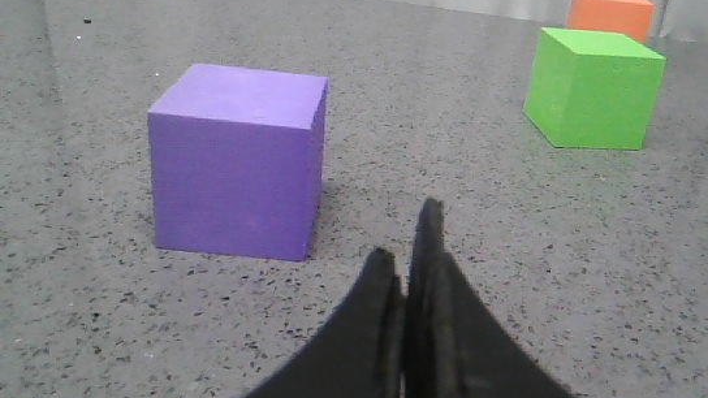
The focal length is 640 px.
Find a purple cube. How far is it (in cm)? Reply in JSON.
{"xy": [236, 134], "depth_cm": 23.7}
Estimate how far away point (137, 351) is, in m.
0.208
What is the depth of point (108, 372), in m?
0.199
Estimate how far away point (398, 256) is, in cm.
27.2
